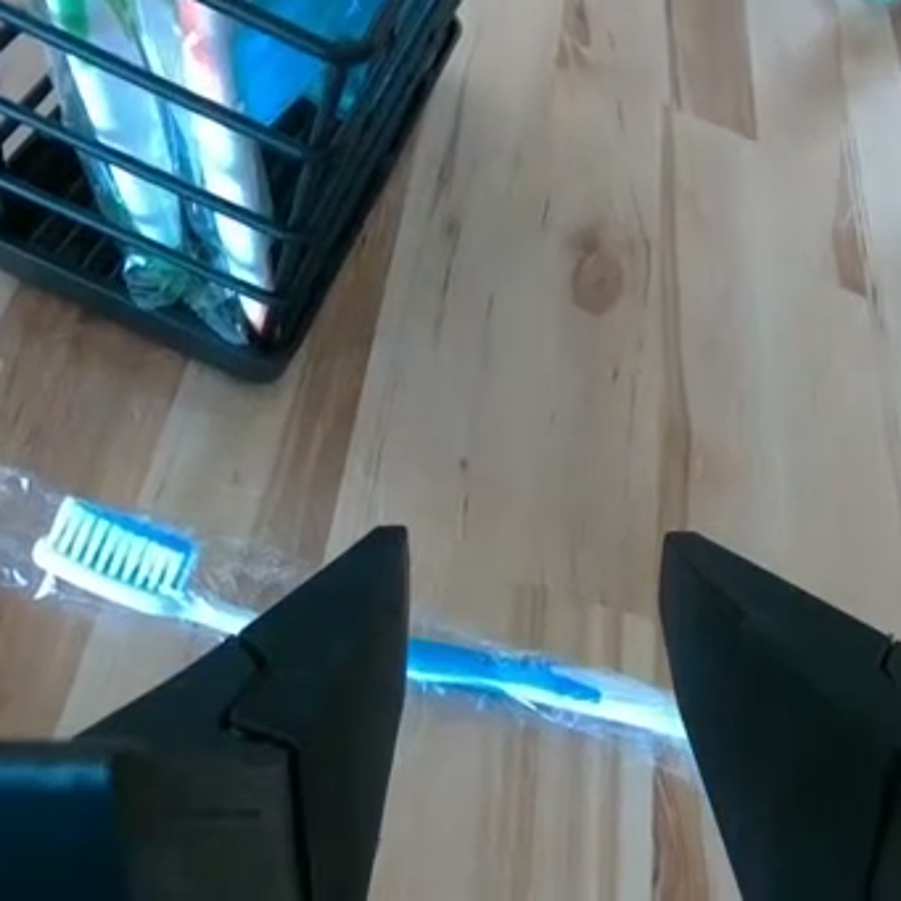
> Work out how far the gripper fingertips are from the toothbrush at 109,556. Answer in cm.
10.4 cm
